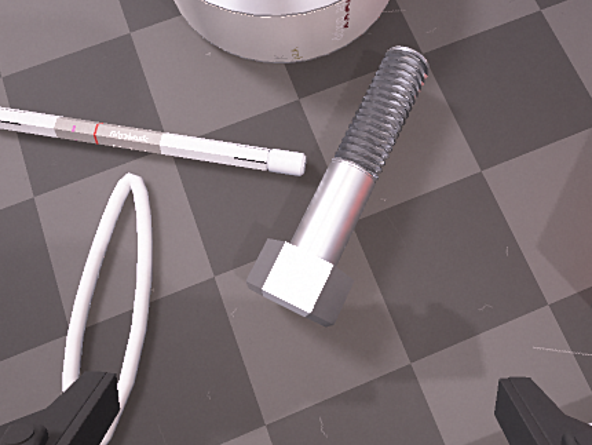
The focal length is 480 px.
So how far is the pencil at (139,139) from the bolt at (340,197), in centimetres? Return JSON. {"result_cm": 7.1}
I'd like the distance from the camera to pixel (263,185). Measure in centimetres. Return JSON. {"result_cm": 16.2}
I need the depth offset of the pencil at (139,139) relative to the bolt at (340,197), please. Measure in centimetres. Return JSON. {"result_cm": 2.1}
